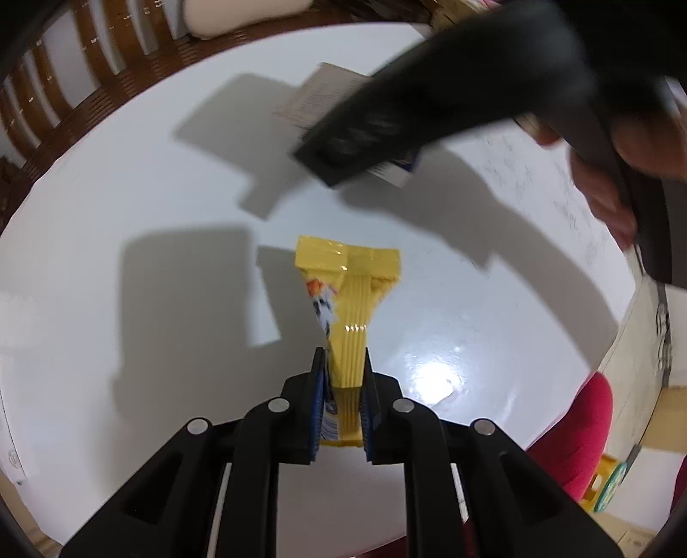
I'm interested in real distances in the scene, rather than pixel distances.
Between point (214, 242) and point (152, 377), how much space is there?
0.319 feet

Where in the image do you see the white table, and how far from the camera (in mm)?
(128, 193), 146 mm

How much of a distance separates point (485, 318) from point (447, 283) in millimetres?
38

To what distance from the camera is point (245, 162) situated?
158 millimetres

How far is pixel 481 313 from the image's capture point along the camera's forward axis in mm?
157

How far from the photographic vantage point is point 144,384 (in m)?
0.128

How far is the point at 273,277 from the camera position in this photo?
0.485 ft

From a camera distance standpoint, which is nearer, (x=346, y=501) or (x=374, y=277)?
(x=374, y=277)

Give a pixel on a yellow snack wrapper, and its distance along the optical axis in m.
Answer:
(350,296), 0.087 m

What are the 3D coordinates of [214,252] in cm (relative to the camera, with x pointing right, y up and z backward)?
(-7.7, 2.2, -14.7)

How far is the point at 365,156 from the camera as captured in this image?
8.0 centimetres

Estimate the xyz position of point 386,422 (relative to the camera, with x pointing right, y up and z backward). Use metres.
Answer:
(0.014, -0.040, -0.071)

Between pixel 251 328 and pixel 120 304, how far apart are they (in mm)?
102

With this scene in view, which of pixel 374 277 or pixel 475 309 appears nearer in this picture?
pixel 374 277

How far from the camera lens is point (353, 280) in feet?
0.287

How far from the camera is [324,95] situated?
13.0cm

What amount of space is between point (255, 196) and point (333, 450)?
0.536 feet

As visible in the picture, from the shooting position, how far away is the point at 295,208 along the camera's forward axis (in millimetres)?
156

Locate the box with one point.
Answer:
(313, 94)

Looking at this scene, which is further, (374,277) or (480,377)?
(480,377)
